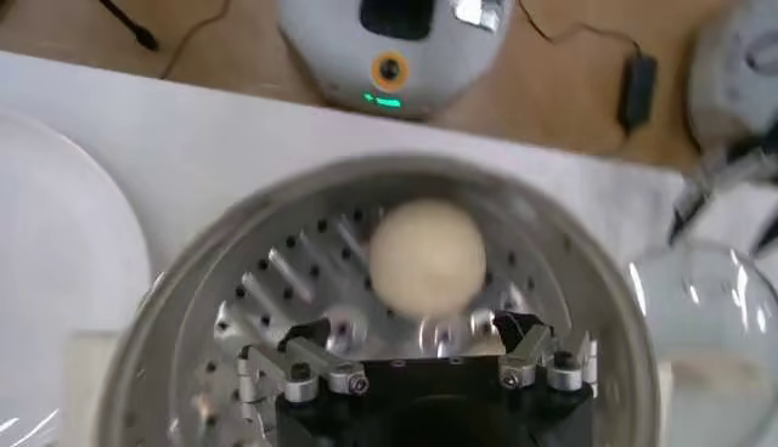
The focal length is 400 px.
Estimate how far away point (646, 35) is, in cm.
127.4
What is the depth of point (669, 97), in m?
1.305
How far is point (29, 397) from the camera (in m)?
0.368
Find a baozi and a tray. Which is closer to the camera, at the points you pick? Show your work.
Baozi: at (426, 256), depth ~ 23.4 cm
Tray: at (268, 304), depth ~ 26.3 cm
Comparison: 23.4 < 26.3
Answer: baozi
